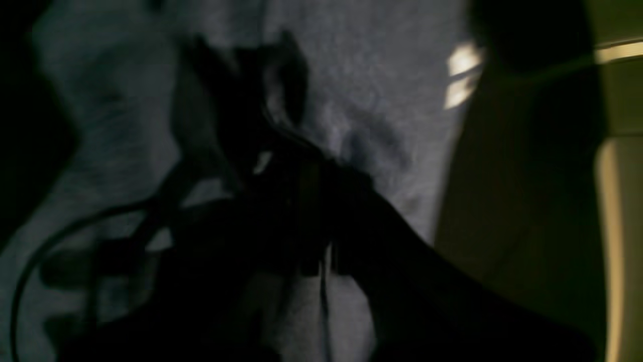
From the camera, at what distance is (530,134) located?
0.263 m

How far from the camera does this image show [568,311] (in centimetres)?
33.7

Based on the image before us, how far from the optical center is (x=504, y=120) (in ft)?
0.785

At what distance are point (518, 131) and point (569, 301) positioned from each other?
24.4 centimetres

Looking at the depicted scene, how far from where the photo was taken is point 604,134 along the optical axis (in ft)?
1.146

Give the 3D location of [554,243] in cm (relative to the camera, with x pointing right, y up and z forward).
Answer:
(25.8, -6.9, 30.4)

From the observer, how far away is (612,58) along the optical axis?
318 mm

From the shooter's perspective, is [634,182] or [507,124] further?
[634,182]

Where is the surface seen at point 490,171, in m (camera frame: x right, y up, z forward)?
(0.145, 0.009, 0.237)

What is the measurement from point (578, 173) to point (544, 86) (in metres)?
0.129

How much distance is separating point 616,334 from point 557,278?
0.254 meters

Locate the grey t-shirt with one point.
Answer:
[362,100]

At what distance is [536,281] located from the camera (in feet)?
0.956

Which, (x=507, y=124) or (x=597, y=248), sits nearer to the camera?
(x=507, y=124)

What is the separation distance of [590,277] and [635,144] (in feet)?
0.605

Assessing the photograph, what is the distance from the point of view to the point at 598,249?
1.206 ft

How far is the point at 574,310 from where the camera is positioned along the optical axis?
0.345 metres

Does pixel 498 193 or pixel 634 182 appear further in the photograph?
pixel 634 182
